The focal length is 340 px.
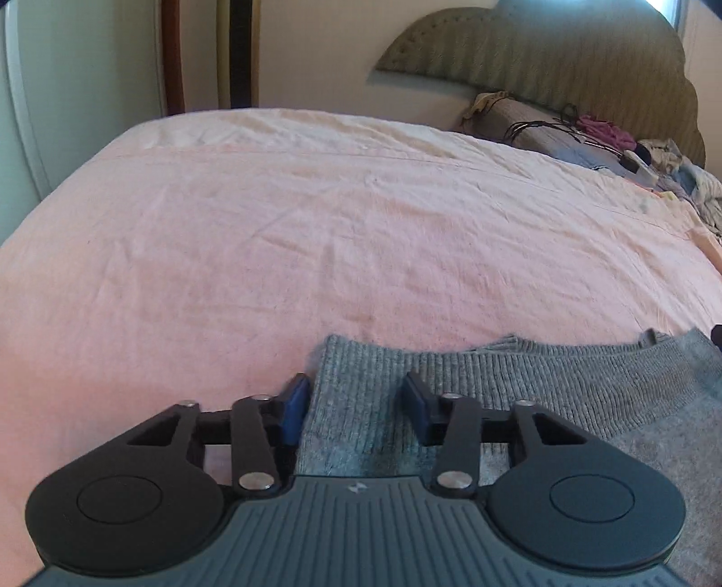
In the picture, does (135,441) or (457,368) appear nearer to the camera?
(135,441)

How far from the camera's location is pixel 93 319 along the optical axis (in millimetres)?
150

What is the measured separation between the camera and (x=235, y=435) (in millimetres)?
77

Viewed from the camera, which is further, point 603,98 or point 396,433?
point 603,98

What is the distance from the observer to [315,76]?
0.989 meters

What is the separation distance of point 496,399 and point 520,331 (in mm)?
61

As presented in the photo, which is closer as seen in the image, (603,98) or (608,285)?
(608,285)

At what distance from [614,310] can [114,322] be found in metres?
0.337

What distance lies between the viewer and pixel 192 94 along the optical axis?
986 mm

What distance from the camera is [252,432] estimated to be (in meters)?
0.079

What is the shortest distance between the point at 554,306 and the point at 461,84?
1.159m

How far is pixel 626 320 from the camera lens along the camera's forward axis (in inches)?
7.95

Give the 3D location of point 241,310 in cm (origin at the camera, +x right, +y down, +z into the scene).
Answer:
(-5.8, 0.4, 16.9)

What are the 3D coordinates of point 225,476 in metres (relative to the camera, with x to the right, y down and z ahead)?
(-0.048, 0.065, 0.110)

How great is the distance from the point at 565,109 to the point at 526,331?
1.386 m

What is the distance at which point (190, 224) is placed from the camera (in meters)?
0.214

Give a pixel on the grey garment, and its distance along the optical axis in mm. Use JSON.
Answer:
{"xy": [533, 388], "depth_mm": 146}

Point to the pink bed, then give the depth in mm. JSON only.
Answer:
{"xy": [342, 235], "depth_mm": 221}

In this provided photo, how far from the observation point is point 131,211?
0.219 meters
